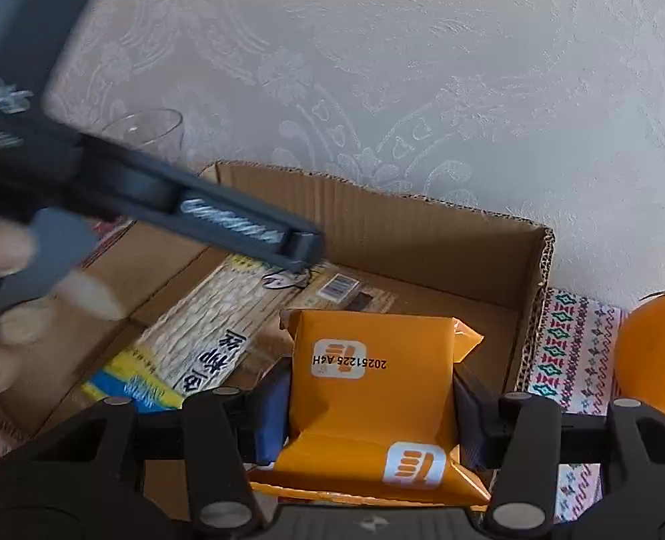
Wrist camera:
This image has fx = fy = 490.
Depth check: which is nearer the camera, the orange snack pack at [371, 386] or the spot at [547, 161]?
the orange snack pack at [371, 386]
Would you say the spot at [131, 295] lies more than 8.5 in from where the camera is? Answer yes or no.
yes
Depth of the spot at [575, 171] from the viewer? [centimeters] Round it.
30 cm
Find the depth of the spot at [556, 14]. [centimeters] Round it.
25 cm
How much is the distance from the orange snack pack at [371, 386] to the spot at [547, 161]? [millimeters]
243 mm
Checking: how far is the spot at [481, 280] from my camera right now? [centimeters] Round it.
33 cm
